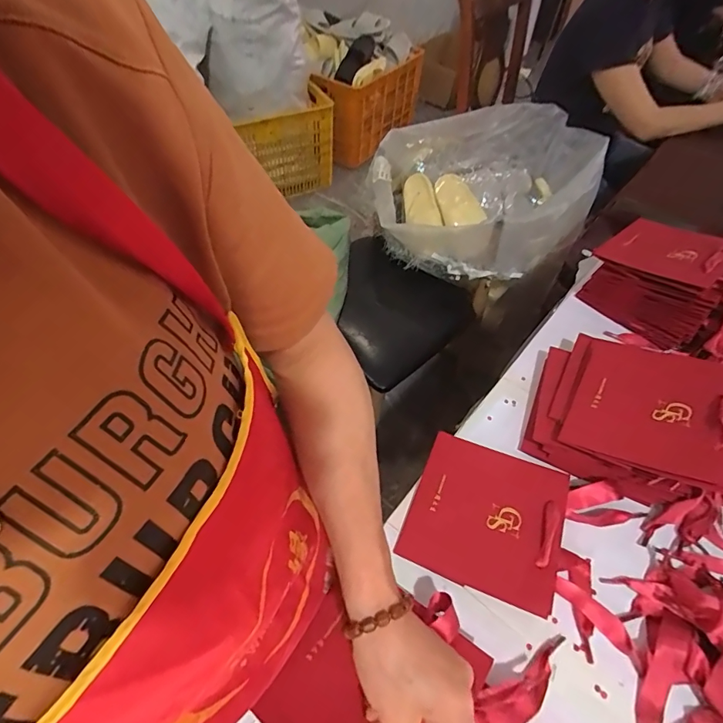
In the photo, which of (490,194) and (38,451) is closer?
(38,451)

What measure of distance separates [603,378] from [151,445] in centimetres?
47.9

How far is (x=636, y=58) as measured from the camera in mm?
1293

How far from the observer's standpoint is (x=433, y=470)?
458mm

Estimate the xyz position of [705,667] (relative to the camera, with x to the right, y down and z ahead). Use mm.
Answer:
(281, 249, 362)

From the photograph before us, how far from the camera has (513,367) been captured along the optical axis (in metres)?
0.573

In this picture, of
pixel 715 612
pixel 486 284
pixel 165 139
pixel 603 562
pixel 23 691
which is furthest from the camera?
pixel 486 284

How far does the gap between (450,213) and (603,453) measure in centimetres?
92.4

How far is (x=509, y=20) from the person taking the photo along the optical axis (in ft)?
5.122

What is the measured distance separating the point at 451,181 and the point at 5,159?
3.965 feet

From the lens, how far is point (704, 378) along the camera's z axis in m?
0.461

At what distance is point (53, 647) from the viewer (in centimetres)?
13.5

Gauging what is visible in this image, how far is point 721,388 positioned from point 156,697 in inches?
20.68

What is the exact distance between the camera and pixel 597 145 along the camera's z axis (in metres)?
1.193

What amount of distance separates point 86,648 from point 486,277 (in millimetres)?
1125

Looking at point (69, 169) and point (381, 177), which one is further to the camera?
point (381, 177)

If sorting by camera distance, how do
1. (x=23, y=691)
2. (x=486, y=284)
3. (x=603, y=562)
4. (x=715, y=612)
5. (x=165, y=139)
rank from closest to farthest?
1. (x=23, y=691)
2. (x=165, y=139)
3. (x=715, y=612)
4. (x=603, y=562)
5. (x=486, y=284)

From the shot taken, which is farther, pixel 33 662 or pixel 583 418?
pixel 583 418

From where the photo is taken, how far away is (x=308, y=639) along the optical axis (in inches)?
14.58

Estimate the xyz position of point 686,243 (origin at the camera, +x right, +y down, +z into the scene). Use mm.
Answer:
(440, -160, 601)

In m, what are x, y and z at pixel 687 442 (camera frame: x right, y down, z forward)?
(0.303, 0.076, 0.412)

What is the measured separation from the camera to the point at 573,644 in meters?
0.384

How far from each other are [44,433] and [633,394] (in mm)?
508
